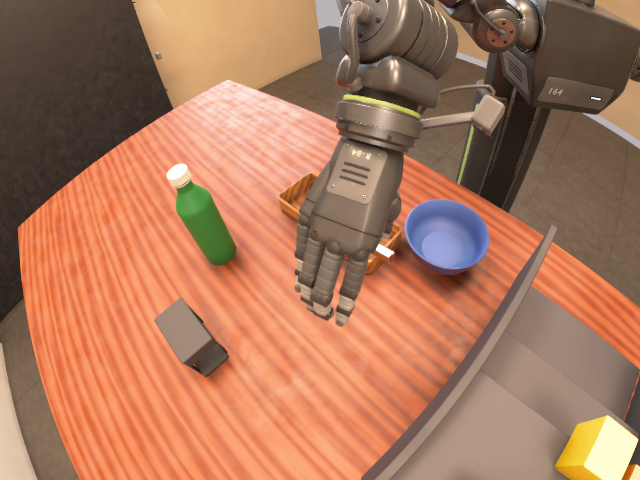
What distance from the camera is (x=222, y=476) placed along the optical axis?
13.60 inches

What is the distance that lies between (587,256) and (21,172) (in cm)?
312.4

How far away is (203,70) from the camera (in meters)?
2.176

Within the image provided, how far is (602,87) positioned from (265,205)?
0.747 metres

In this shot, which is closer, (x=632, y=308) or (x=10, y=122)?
(x=632, y=308)

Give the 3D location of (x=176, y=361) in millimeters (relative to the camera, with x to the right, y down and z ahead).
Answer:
(-227, 192, 454)

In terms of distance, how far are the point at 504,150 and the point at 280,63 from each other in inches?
96.50

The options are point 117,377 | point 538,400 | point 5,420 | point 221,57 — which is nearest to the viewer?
point 538,400

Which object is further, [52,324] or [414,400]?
[52,324]

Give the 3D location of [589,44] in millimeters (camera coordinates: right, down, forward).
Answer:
(488, -354, 365)

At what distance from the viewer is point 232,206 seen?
0.643m

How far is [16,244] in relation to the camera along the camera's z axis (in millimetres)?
1374

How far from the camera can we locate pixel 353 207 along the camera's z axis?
218mm

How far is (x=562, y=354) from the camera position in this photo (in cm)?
33.5

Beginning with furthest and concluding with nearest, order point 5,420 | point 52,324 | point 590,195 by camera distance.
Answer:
point 590,195
point 5,420
point 52,324

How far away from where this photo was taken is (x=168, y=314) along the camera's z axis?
0.428 meters

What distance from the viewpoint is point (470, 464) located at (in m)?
0.209

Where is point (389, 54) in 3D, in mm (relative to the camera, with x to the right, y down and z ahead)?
(45, -120, 183)

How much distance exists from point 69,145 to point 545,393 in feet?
7.004

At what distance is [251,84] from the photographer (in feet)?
8.443

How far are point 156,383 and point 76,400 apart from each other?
184mm

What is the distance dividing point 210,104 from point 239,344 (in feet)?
2.608

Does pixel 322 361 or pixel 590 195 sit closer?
pixel 322 361
